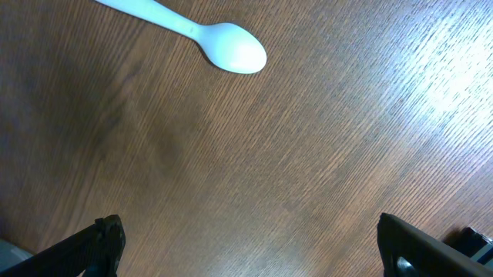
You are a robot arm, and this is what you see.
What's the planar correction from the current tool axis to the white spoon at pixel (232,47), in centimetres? Move 1.0 cm left and 5.5 cm up.
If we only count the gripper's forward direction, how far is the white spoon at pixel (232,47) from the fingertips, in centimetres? Still 12.8 cm.
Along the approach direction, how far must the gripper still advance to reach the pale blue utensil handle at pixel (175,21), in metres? That'd be 0.141 m.
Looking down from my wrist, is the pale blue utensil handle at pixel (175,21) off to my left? Yes.
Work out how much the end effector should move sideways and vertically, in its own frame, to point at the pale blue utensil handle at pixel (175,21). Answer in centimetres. Shift 5.4 cm left and 7.3 cm up.
